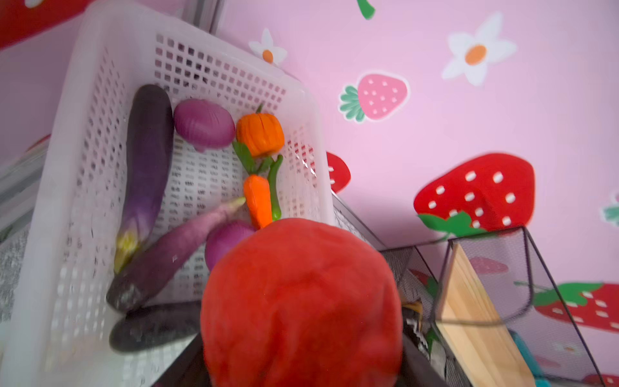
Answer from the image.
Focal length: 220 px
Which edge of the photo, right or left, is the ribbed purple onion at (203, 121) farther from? right
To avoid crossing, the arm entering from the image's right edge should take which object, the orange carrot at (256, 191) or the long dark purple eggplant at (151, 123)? the orange carrot
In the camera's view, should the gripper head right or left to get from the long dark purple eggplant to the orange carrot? right
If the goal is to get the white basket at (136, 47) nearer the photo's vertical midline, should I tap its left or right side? left
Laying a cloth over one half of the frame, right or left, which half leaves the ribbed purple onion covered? left
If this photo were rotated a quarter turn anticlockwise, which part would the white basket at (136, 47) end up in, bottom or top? bottom
